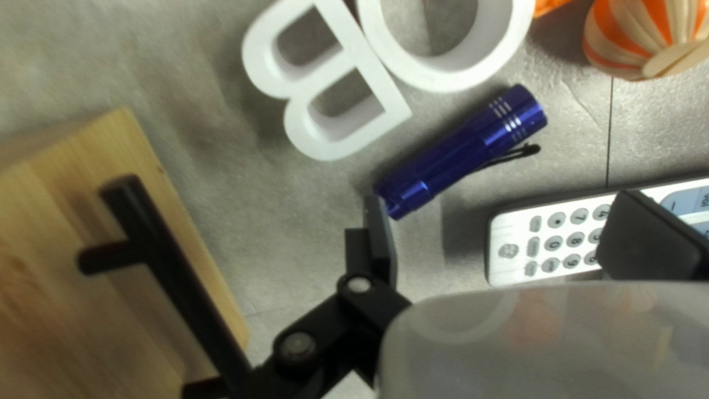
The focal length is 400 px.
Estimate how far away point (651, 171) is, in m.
0.22
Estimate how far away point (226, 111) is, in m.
0.20
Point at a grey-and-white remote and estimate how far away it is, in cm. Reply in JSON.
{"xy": [543, 240], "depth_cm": 20.9}
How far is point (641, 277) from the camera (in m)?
0.13
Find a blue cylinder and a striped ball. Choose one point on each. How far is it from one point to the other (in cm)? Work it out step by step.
Blue cylinder: at (513, 118), depth ≈ 18.4 cm
Striped ball: at (646, 42), depth ≈ 15.0 cm
Difference across the image ≈ 4.3 cm
Depth difference = 18.4 − 15.0 = 3.4 cm
Total distance = √(difference across the image² + depth difference²) = √(4.3² + 3.4²) = 5.5 cm
